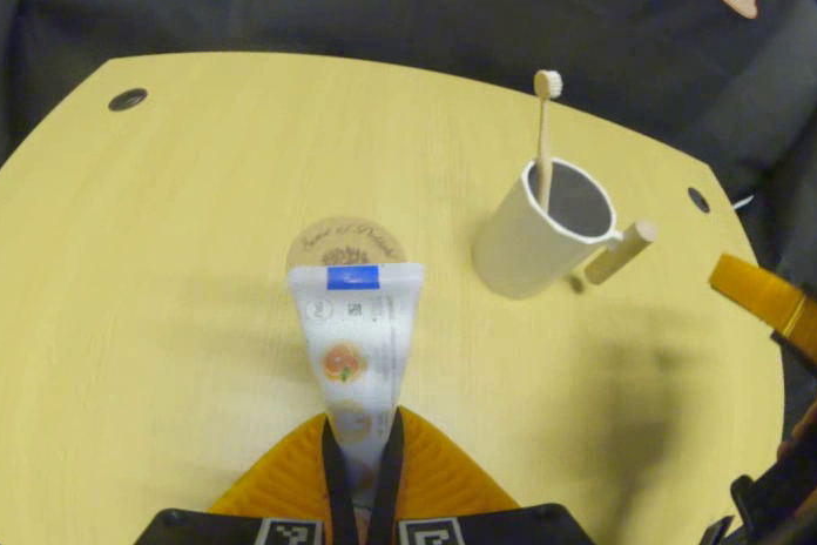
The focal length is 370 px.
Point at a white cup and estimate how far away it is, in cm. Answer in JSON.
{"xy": [532, 246], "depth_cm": 28.2}
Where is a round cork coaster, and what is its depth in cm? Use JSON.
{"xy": [344, 240], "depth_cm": 36.3}
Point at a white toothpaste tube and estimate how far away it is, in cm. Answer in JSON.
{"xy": [355, 298], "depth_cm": 10.3}
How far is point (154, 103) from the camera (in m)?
0.446
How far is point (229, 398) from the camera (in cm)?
26.7
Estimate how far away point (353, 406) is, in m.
0.110
